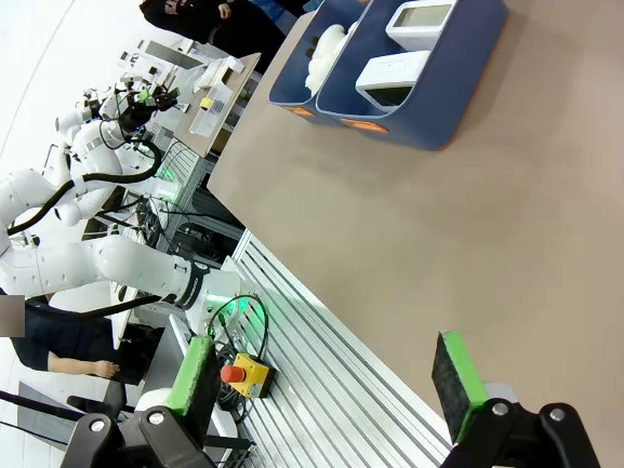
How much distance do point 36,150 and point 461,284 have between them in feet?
16.400

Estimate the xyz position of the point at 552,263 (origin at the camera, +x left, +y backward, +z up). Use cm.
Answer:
(-21.2, -30.2, -2.4)

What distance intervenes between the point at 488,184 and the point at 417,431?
1.116ft

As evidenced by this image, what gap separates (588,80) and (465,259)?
23.9 centimetres

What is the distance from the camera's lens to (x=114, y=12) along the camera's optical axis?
3676 mm

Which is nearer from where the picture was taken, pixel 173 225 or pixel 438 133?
pixel 438 133

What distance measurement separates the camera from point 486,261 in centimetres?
35.9

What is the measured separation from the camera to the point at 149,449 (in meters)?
0.086

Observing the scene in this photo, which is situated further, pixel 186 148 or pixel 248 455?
pixel 186 148

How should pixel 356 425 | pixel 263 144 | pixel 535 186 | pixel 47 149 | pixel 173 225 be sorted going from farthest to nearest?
pixel 47 149, pixel 173 225, pixel 263 144, pixel 356 425, pixel 535 186

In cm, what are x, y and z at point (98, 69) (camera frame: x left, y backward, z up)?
(248.7, -386.4, 194.8)

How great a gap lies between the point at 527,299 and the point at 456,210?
13.4 cm

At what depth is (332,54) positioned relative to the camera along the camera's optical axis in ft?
2.022

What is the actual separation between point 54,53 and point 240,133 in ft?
13.759

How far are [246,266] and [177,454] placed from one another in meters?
0.983

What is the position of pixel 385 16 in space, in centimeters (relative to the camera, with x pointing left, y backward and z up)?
(-11.6, -54.8, 34.3)

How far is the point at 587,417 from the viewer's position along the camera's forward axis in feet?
0.745

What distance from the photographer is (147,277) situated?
0.873 meters

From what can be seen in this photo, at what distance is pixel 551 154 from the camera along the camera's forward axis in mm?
335

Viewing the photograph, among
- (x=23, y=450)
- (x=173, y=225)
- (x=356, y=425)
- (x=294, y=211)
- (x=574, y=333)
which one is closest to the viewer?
(x=574, y=333)

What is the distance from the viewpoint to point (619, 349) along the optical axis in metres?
0.228

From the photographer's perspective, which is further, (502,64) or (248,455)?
(248,455)

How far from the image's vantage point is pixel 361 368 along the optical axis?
610 millimetres
